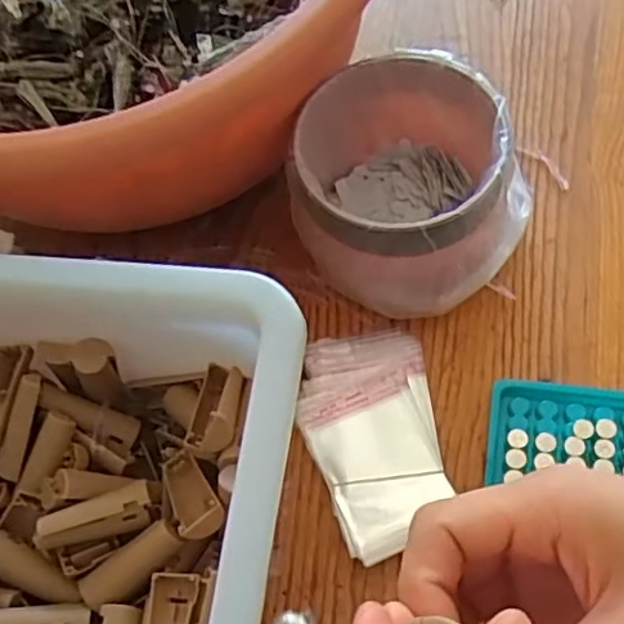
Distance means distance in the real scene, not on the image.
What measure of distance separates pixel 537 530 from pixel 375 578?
0.683 feet

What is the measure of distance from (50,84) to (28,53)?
0.018 meters

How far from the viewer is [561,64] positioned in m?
0.516

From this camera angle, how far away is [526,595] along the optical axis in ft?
0.658

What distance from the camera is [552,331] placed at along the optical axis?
42.1 centimetres

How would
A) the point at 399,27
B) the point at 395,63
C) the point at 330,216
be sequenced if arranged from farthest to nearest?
the point at 399,27 > the point at 395,63 > the point at 330,216

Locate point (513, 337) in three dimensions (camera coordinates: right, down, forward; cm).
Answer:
(12.2, 1.8, 42.4)

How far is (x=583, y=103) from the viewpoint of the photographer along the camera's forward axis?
1.636 ft

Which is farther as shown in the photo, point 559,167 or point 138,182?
point 559,167

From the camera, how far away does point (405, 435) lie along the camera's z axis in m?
0.396

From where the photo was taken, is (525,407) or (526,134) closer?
(525,407)

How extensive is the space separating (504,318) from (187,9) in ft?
0.835

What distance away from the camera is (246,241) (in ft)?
1.561

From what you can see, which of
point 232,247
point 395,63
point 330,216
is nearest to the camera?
point 330,216

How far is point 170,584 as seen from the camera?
30.7 cm

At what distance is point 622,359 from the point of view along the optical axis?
1.340 ft

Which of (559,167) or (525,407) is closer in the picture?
(525,407)

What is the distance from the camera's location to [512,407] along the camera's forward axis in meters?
0.397

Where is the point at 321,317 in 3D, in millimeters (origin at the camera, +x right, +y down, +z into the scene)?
(7, 7, 452)

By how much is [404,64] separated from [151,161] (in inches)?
5.97

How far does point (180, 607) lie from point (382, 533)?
11.3 cm

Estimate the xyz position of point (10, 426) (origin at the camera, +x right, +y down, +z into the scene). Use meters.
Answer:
(-0.141, 0.057, 0.348)

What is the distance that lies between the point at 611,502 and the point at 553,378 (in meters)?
0.240
